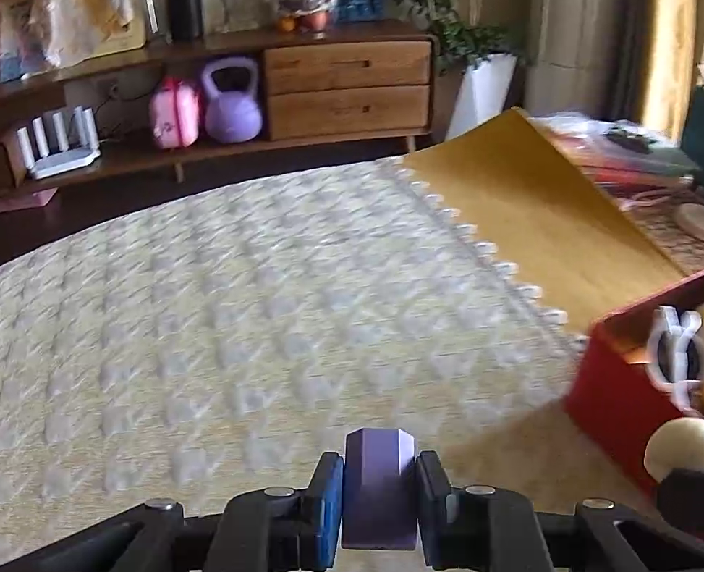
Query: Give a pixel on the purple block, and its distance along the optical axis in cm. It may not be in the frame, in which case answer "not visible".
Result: (378, 484), 13.8cm
